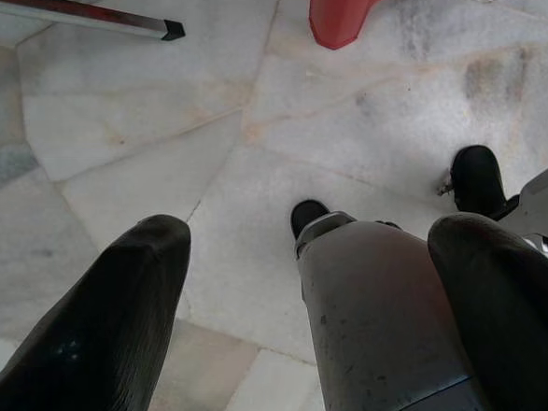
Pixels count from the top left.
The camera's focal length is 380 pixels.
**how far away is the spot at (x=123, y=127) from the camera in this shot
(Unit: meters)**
about 0.620 m

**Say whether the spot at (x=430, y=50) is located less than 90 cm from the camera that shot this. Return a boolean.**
true

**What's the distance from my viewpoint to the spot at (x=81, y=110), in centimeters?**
about 62.2 cm

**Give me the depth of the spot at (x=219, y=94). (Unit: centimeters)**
about 60.6 cm

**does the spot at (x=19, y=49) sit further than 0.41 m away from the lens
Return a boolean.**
true

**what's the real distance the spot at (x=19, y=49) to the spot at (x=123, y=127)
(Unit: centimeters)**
about 20.6 cm

